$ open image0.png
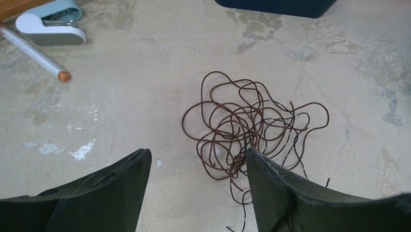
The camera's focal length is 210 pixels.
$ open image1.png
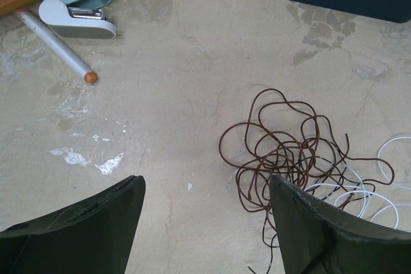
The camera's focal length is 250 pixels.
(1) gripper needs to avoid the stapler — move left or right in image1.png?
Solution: Right.
